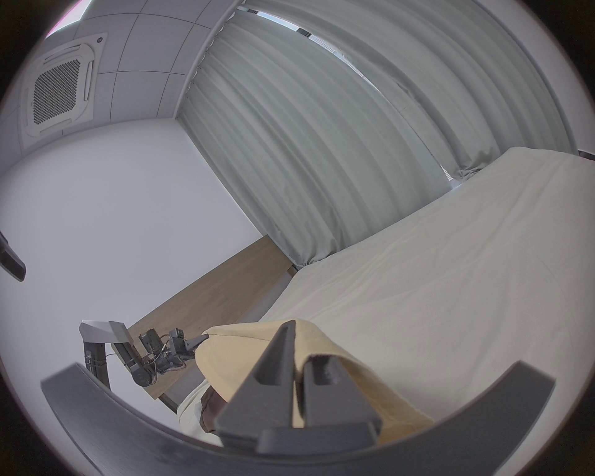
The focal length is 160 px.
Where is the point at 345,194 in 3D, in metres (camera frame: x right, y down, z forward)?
(0.343, -0.315, 1.098)

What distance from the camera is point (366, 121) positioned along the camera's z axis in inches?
31.92

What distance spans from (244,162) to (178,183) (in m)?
0.67

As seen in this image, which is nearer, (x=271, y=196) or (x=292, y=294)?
(x=292, y=294)

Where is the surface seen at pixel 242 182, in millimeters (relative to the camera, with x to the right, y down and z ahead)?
(-529, -545, 1462)

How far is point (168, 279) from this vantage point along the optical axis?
900 mm

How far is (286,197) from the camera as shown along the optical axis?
132.2cm

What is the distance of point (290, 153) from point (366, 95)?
67.4cm

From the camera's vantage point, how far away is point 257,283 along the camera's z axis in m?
1.25

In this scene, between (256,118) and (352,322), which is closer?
(352,322)

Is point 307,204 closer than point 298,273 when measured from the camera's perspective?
Yes

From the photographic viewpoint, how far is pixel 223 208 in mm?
1475

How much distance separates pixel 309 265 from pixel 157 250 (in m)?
1.25

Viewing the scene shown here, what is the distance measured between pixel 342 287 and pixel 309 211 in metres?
0.71

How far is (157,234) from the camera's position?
3.213 ft

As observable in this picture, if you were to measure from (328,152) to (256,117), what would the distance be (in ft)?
2.28

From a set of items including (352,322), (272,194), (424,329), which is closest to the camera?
(424,329)

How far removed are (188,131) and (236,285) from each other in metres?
1.90

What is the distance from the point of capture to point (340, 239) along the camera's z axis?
1.26 meters

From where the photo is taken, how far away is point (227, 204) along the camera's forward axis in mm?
1520

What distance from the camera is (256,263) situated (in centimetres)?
134.3

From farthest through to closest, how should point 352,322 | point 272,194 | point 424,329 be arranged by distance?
point 272,194, point 352,322, point 424,329

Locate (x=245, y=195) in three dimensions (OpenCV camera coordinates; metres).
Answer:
(-0.503, -0.417, 1.490)
